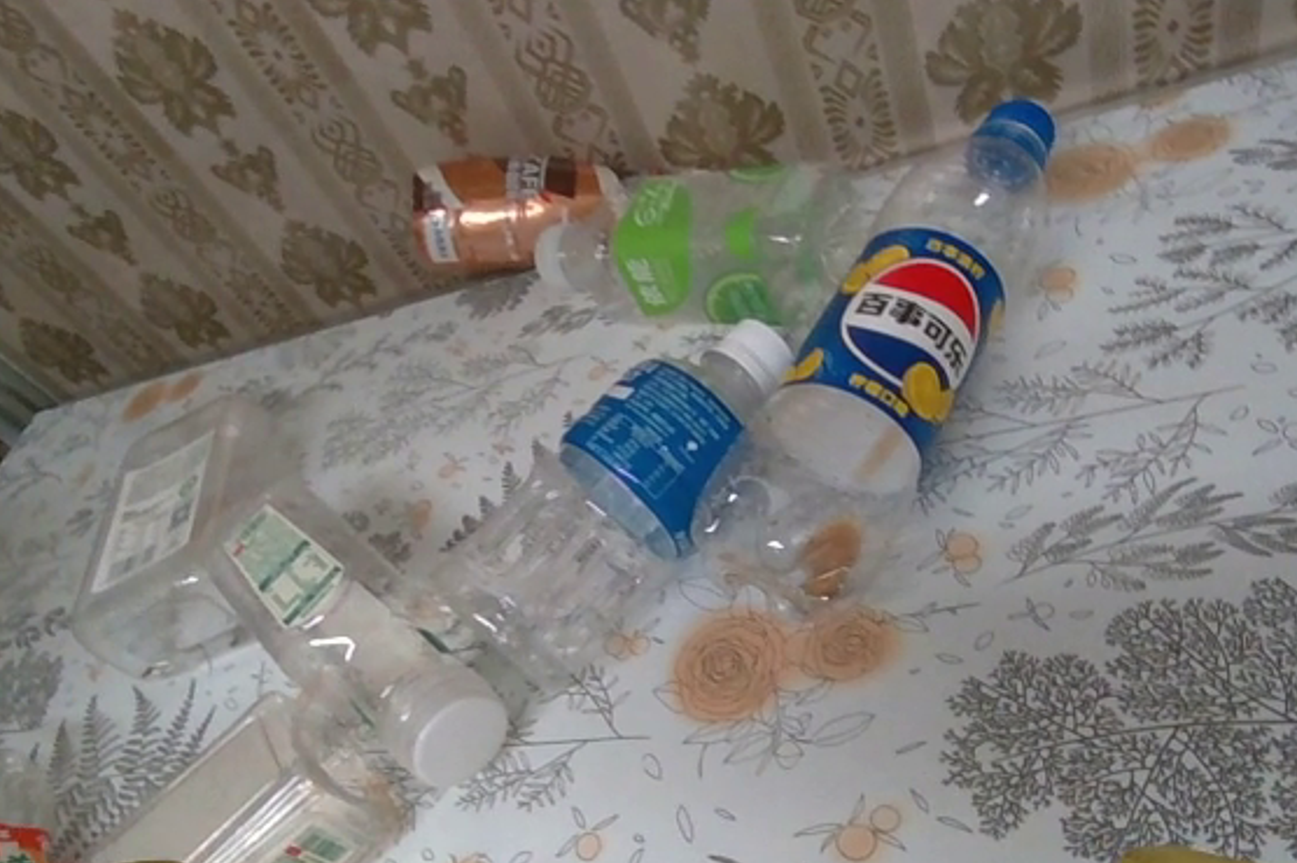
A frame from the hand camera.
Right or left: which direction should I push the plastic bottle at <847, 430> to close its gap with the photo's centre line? Left.
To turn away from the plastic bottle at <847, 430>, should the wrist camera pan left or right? Left.
